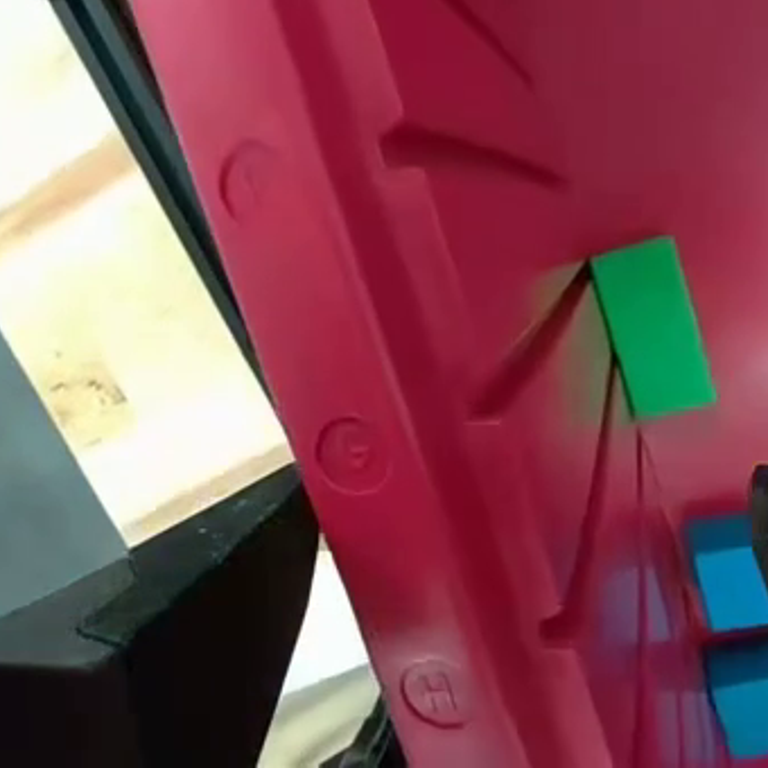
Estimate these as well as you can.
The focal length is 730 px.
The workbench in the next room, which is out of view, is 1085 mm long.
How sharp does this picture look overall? Somewhat soft and blurry
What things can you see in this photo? A red plastic tray or board with raised letters, a green block, two blue blocks, and some black parts near the edges.
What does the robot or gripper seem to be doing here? It seems to be handling or sorting small coloured blocks on a red plastic surface.
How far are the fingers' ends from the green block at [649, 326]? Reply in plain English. The Euclidean distance from the gripper fingertips to the green block at [649, 326] is 165 mm.
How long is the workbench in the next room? 1085 mm
